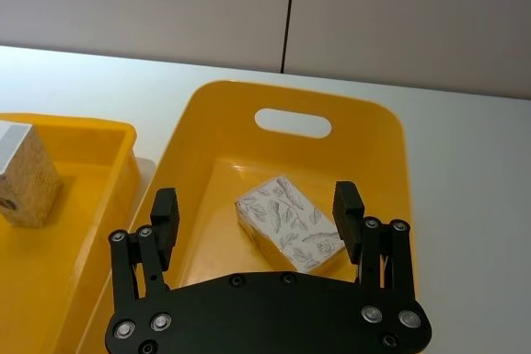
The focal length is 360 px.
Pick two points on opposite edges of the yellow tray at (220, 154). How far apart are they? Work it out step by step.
True size ~ 22.7 cm
Edge pixels: (146, 194), (404, 146)
Apparent size = sqrt((404 - 146)**2 + (194 - 146)**2) = 262 px
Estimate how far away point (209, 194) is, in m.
0.41
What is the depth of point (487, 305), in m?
0.35
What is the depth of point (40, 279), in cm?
34.9
